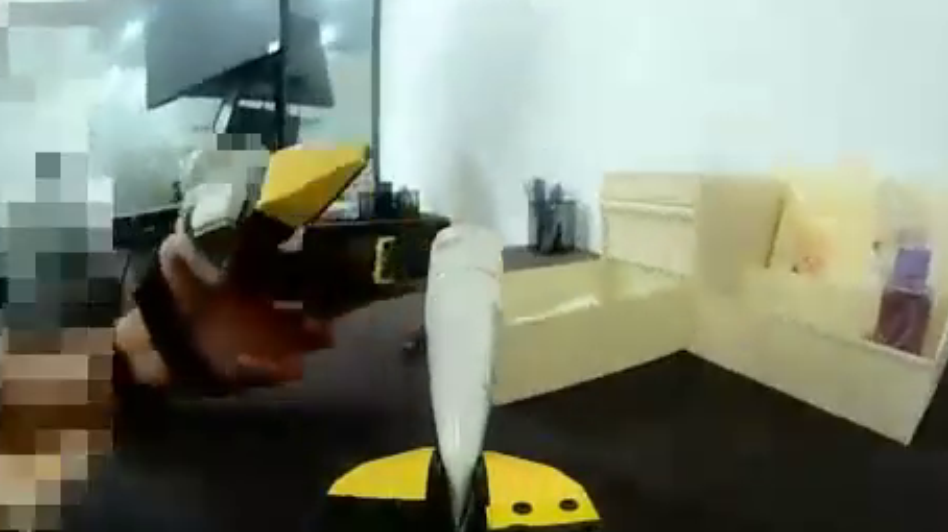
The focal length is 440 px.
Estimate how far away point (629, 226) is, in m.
0.403
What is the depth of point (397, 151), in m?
2.215
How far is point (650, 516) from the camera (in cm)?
15.5
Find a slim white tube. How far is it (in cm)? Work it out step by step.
Location: (464, 368)
Edges: (429, 382), (492, 385)
Span in pixels = sqrt((492 - 429)**2 + (385 - 382)**2) = 63 px
True span ~ 1.8 cm
Distance = focal length * true span / span in pixels = 440 * 1.8 / 63 = 12.6 cm
